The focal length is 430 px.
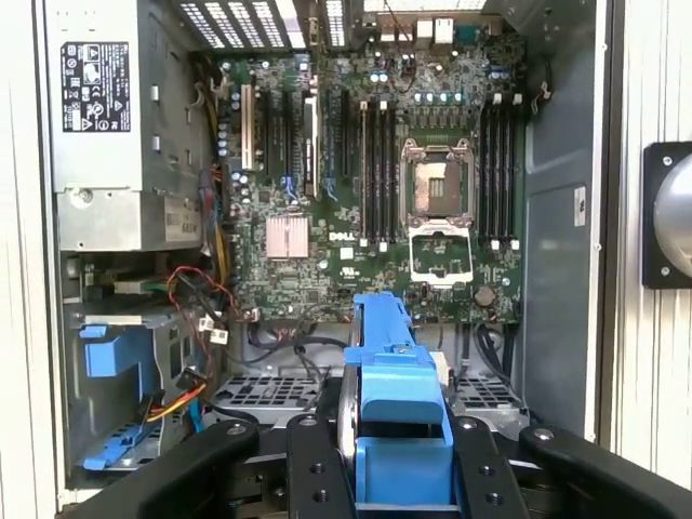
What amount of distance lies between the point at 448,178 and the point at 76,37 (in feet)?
1.12

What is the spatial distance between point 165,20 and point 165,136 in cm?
9.6

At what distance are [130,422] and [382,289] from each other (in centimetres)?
27.8

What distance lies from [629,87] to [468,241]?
0.829ft

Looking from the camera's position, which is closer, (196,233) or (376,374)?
(376,374)

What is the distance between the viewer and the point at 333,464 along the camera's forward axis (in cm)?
9.3

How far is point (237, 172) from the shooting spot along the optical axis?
451mm

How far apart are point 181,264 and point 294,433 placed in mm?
358

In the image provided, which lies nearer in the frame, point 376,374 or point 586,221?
point 376,374

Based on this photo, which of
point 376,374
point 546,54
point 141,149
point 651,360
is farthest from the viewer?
point 651,360

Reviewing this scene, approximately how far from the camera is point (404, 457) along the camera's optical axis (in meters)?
0.10

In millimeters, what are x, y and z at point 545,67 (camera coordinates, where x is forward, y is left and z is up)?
(398, -188, 186)

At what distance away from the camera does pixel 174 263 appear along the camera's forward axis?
42.5 centimetres

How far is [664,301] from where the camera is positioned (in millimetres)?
482

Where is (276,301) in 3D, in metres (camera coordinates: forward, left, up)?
(0.466, 0.075, -0.039)

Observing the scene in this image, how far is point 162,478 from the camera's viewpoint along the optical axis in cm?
8.9

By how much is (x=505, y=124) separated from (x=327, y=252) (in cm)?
23.0

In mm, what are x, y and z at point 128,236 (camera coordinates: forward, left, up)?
(315, 161, 22)

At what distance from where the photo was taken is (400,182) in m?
0.45

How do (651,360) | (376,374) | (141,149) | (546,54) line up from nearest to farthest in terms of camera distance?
(376,374)
(141,149)
(546,54)
(651,360)

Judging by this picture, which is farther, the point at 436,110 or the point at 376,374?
the point at 436,110

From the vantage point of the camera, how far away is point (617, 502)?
0.09 metres

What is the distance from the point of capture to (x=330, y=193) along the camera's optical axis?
45.3 cm
